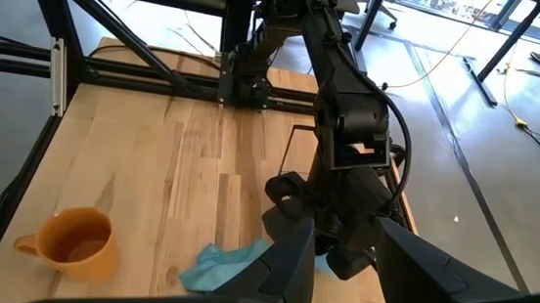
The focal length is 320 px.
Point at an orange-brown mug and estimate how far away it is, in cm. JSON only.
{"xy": [74, 243], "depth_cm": 49.5}
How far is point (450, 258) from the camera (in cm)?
7.5
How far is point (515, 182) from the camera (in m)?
2.57
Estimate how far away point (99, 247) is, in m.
0.51
